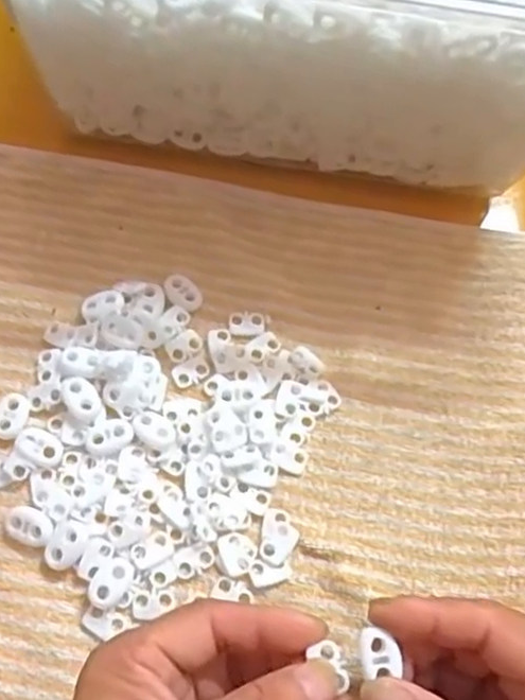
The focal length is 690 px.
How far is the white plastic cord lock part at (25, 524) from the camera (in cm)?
30.8
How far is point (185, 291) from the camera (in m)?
0.35
